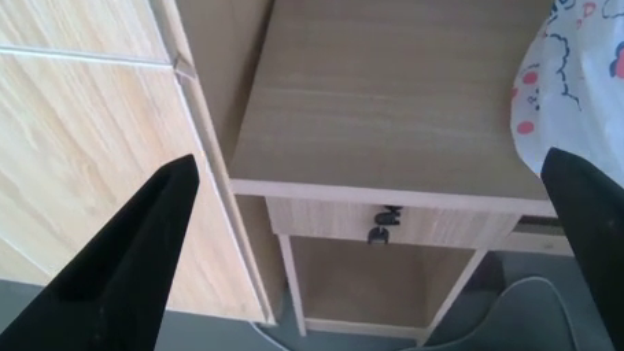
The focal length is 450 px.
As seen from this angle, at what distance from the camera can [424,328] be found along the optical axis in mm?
952

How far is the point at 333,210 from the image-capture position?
527mm

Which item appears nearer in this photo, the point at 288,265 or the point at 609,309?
the point at 609,309

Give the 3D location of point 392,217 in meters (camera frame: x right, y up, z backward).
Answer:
(0.087, -0.046, -0.496)

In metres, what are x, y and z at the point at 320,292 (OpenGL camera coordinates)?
(0.017, -0.262, -1.013)

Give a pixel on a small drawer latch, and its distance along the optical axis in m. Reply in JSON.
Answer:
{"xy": [381, 222], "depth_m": 0.500}

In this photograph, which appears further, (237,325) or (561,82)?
(237,325)

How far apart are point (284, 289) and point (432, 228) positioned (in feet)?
2.19

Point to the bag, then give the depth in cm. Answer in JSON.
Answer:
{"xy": [615, 69], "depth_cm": 38.0}

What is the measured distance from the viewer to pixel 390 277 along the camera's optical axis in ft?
3.39

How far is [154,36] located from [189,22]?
1.50 inches

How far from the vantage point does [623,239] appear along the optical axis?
0.09 meters

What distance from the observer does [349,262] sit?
105.6cm

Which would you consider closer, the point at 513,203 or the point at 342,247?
the point at 513,203

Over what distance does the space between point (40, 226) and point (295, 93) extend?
1.632ft

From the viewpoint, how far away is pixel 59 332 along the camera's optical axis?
0.252 ft

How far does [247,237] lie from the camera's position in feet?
2.29

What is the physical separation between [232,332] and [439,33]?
0.83 meters

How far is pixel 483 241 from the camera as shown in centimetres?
56.7
